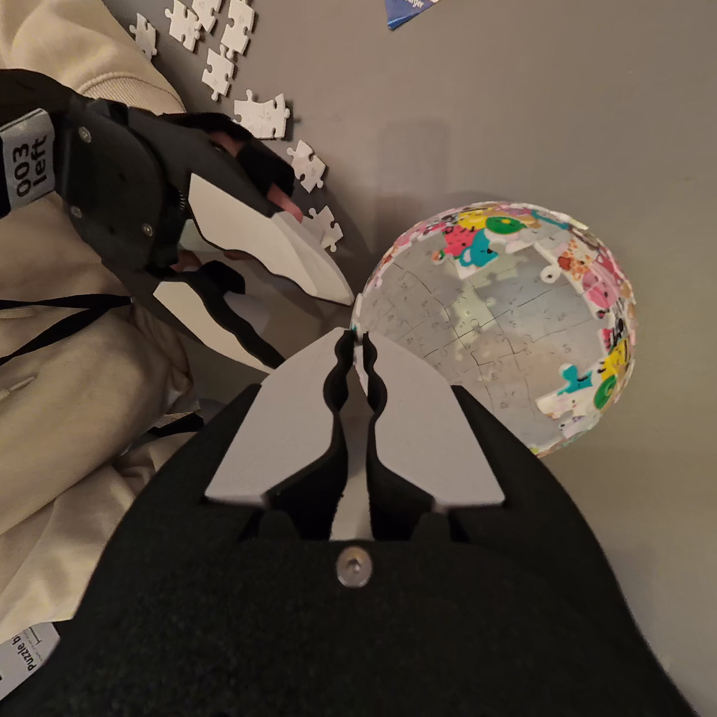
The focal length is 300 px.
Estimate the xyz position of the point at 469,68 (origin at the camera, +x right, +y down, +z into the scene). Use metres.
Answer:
(0.068, -0.177, 0.184)

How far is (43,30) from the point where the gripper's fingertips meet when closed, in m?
0.326

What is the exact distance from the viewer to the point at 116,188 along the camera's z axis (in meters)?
0.145

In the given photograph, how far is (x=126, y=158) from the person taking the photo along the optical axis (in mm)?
136

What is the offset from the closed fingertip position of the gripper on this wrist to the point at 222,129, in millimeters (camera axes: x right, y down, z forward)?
(-76, -117, 25)

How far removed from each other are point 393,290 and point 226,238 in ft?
0.287

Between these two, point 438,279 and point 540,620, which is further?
point 438,279

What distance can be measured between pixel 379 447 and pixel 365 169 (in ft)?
0.742

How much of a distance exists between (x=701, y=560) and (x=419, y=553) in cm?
28.8

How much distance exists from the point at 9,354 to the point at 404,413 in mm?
369

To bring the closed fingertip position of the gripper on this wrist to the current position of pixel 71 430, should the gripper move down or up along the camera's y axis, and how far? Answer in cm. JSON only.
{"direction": "down", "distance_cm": 8.5}

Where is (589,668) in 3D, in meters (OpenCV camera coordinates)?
(0.031, 0.041, 0.040)

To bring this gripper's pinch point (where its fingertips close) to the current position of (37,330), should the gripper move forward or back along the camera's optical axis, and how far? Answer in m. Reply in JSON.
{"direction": "forward", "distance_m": 0.151}

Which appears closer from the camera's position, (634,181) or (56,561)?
(634,181)

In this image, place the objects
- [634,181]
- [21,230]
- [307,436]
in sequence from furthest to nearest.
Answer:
1. [21,230]
2. [634,181]
3. [307,436]

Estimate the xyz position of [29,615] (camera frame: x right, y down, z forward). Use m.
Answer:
(-0.328, 0.256, 0.300)

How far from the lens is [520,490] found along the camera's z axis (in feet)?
0.214

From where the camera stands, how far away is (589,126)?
6.62 inches

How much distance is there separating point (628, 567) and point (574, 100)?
0.317 metres

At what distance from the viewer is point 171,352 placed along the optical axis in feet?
1.414

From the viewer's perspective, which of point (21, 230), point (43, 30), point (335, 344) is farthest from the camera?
point (21, 230)

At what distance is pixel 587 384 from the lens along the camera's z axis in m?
0.103

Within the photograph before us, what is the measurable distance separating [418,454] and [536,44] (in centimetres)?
23.6

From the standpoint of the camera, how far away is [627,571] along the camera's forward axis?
0.227 meters

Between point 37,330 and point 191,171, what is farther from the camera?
point 37,330

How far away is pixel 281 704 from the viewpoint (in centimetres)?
3.7

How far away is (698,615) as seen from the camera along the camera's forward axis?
0.701 feet
